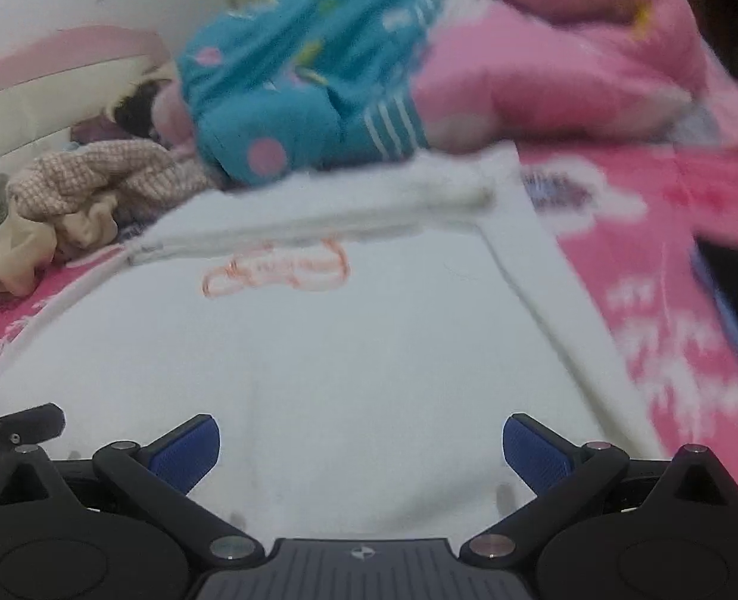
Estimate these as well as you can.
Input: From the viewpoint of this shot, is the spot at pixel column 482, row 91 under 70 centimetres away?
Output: Yes.
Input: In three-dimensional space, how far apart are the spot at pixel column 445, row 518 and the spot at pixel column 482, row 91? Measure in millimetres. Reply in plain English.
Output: Straight-line distance, the spot at pixel column 445, row 518 to the spot at pixel column 482, row 91: 540 millimetres.
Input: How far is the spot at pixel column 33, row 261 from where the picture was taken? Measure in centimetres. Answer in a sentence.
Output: The camera sees the spot at pixel column 33, row 261 at a depth of 46.3 centimetres.
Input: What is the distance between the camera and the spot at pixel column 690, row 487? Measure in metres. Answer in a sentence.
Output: From where the picture was taken, the spot at pixel column 690, row 487 is about 0.068 metres away.
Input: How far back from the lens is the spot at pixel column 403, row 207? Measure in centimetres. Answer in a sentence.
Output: Along the camera's viewing axis, the spot at pixel column 403, row 207 is 42.1 centimetres out.
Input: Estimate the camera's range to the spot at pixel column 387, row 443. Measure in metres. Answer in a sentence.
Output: The camera is separated from the spot at pixel column 387, row 443 by 0.189 metres.
